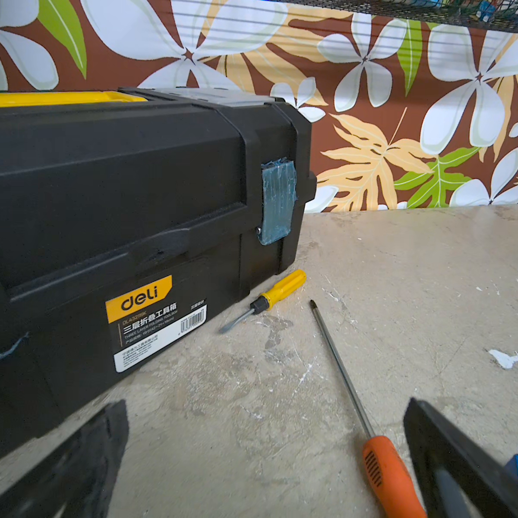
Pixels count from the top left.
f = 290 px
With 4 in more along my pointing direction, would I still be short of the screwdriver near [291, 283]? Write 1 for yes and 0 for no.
1

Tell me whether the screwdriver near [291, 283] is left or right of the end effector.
right

